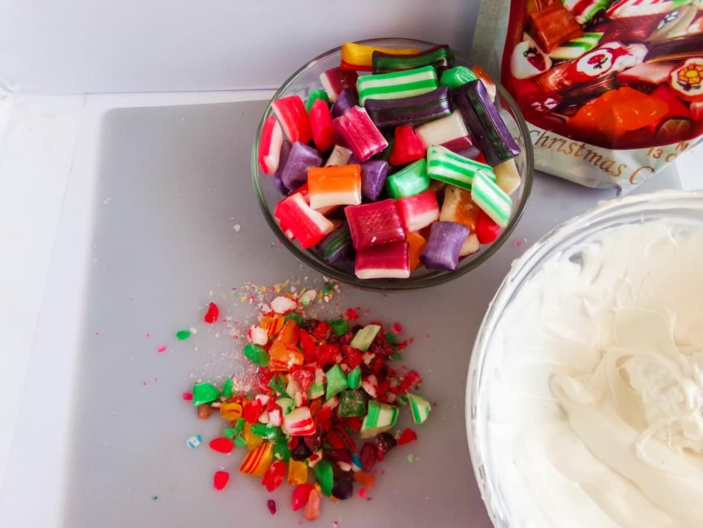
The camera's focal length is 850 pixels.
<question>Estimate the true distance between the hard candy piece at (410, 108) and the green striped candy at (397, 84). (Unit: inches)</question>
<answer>About 0.5 inches, straight-line.</answer>
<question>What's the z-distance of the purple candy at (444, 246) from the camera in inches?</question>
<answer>I'd estimate 12.3 inches.</answer>
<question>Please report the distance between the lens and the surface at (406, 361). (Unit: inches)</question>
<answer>13.7 inches.</answer>
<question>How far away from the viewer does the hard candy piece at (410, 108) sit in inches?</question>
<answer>Roughly 12.7 inches.</answer>
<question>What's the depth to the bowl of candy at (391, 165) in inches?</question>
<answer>It's 13.1 inches away.</answer>
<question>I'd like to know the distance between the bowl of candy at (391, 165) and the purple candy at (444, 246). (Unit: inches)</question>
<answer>Around 1.7 inches.</answer>
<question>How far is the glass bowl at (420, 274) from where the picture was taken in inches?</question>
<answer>I'd estimate 13.1 inches.</answer>
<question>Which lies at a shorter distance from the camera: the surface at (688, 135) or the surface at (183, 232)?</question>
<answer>Going with the surface at (688, 135).</answer>
